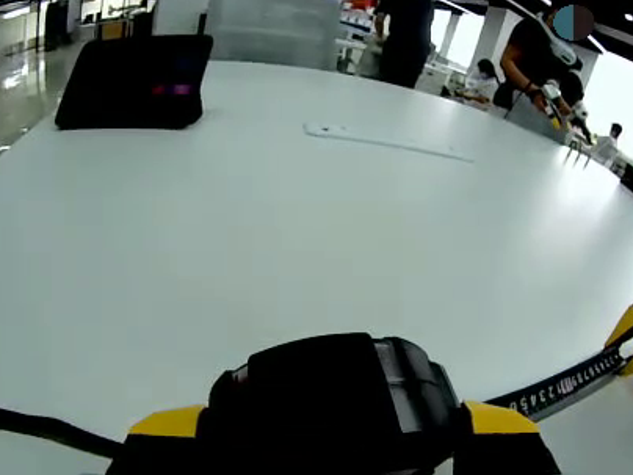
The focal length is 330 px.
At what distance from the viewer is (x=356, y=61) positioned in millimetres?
3041

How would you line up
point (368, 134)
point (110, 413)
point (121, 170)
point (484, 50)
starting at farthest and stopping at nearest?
point (484, 50)
point (368, 134)
point (121, 170)
point (110, 413)

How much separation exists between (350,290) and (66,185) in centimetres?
30.1

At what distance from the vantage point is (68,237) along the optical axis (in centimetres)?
21.7

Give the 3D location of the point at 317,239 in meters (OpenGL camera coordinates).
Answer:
(0.001, -0.001, -0.269)

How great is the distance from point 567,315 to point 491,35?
668.6 centimetres

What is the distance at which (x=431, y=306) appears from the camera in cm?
22.9

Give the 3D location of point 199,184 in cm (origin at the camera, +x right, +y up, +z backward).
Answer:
(-11.3, 5.2, -30.5)

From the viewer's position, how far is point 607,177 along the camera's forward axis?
1.011 meters

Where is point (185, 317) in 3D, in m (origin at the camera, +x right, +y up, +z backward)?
(-0.080, -0.047, -0.187)

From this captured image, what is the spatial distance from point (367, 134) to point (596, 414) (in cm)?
48.3

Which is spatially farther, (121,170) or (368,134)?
(368,134)

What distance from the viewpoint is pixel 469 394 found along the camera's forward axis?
17.2cm

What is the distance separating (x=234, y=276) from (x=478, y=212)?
0.301 meters

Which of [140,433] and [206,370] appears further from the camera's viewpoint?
[206,370]

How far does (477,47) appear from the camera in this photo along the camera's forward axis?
5.104 m

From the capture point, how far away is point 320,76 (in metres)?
0.869

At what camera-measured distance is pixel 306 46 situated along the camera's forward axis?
0.984 m

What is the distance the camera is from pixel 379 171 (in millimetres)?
399

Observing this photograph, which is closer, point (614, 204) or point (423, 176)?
point (423, 176)

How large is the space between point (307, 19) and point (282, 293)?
106.0 cm

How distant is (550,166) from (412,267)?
740 mm

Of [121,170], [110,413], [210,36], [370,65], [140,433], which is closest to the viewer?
[140,433]
